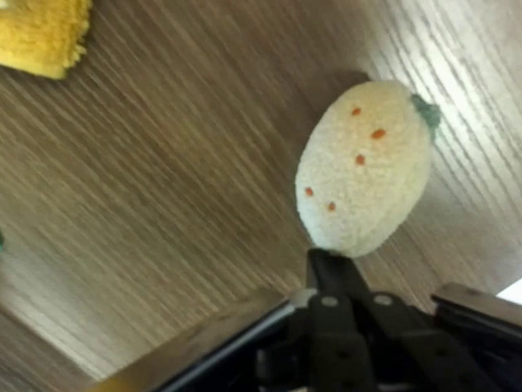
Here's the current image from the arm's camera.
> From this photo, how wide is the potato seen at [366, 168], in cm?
4.0
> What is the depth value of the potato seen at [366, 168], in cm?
14.0
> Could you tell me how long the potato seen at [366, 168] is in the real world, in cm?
5.7
